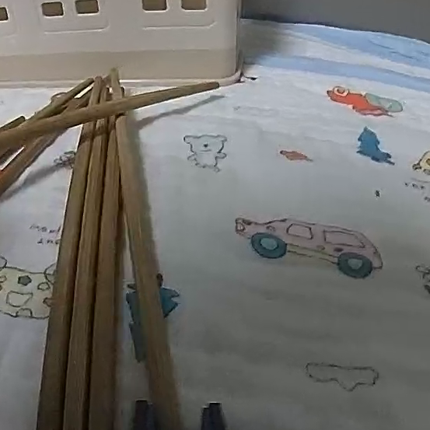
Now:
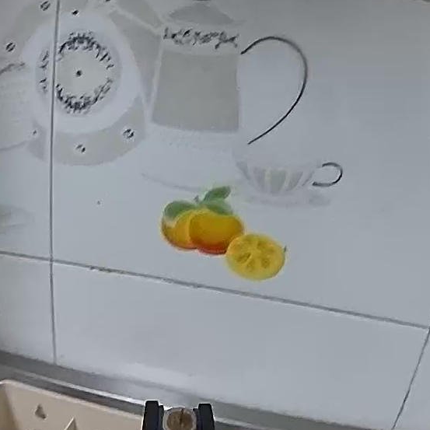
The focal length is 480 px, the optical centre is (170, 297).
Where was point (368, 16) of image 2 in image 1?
out of view
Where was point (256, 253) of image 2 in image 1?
out of view
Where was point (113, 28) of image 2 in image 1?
out of view
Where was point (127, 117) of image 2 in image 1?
out of view
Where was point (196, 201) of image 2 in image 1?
out of view
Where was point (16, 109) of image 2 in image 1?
out of view
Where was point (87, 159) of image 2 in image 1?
out of view
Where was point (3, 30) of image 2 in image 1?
out of view
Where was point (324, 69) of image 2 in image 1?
out of view
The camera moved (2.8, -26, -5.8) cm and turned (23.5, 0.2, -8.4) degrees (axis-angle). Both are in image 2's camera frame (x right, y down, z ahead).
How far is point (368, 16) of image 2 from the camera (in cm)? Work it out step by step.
Match in image 1: out of view, so can't triangulate
Depth ≈ 27.2 cm
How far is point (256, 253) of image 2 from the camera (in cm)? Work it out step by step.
Match in image 1: out of view, so can't triangulate
Depth ≈ 36.8 cm
